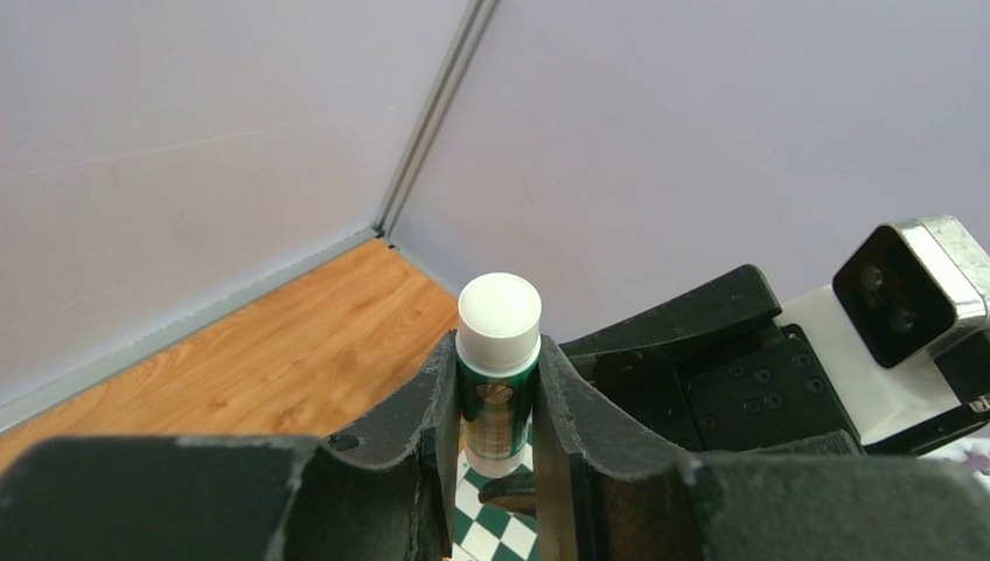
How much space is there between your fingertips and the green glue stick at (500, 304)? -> 1.8 in
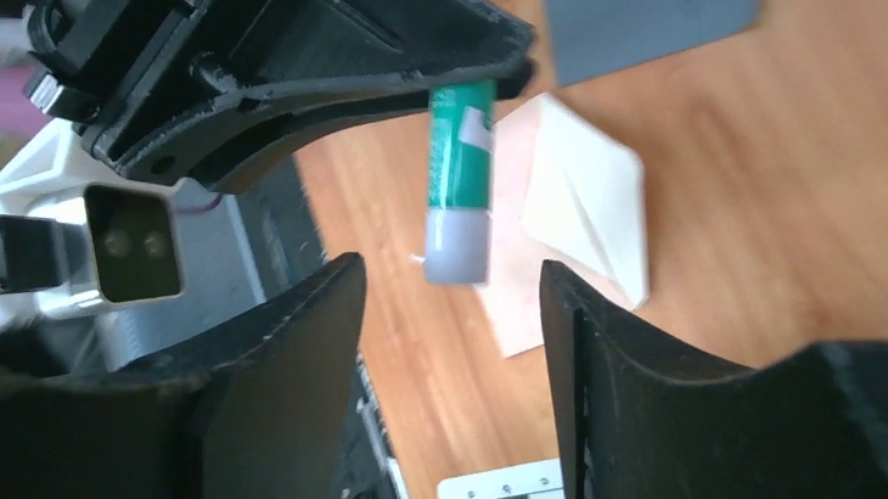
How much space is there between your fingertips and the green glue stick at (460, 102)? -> 1.9 in
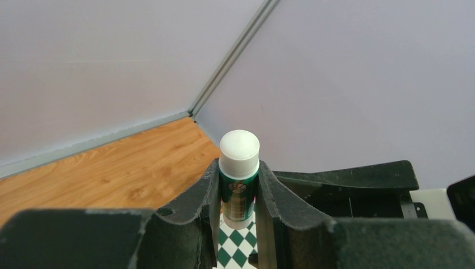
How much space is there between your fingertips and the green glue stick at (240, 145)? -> 1.8 in
